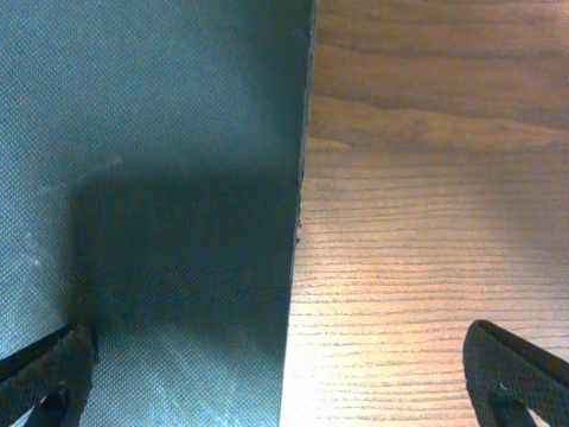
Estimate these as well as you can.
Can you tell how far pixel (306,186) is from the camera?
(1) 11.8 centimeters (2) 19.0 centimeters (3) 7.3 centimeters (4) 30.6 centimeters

2

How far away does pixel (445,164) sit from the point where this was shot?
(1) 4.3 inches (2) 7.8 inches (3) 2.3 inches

2

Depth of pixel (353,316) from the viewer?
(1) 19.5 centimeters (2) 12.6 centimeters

1

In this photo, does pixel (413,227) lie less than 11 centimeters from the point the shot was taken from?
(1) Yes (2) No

2

